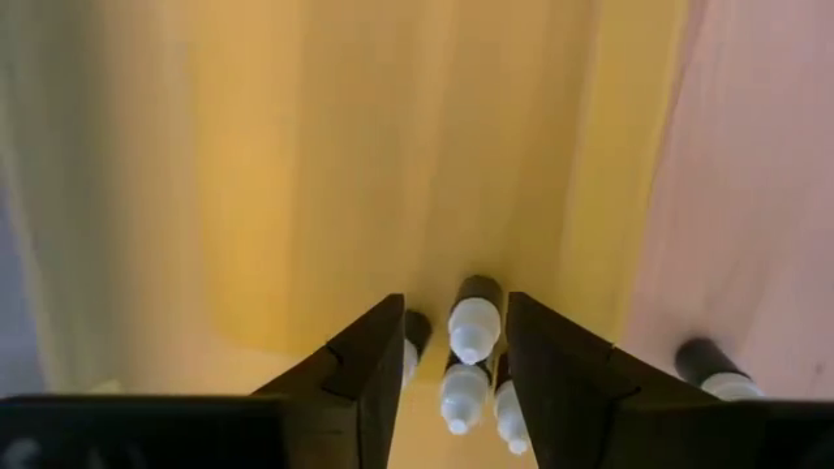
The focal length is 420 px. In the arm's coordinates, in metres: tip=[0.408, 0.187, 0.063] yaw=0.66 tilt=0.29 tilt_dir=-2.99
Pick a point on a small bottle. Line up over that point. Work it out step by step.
Small bottle: pixel (476, 313)
Spot straight below the gripper: (488, 252)
Gap right in the image ≈ 0.001 m
Gap up in the image ≈ -0.012 m
Image right, in the arm's axes = (cos(yaw), sin(yaw)) = (cos(0.66), sin(0.66)) = (0.790, 0.613)
Image up, in the arm's axes = (-sin(yaw), cos(yaw)) = (-0.613, 0.790)
Move = gap right · image right + gap up · image up = 0.001 · (0.790, 0.613) + (-0.012) · (-0.613, 0.790) = (0.008, -0.009) m
Goal = tip + move = (0.408, 0.187) + (0.008, -0.009) = (0.416, 0.178) m
Length of the move = √(0.008² + (-0.009)²) = 0.012 m
Already lined up (within 0.02 m)? 0.012 < 0.02, so yes
